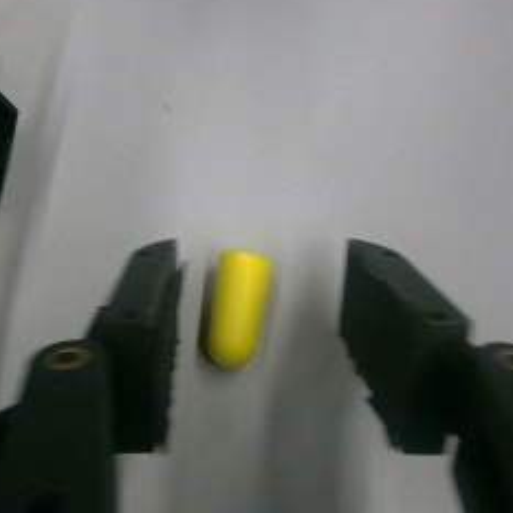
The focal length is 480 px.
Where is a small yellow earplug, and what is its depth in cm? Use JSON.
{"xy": [245, 267], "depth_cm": 10.5}
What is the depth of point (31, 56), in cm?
13.7
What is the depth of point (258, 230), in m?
0.120
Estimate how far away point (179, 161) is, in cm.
12.6
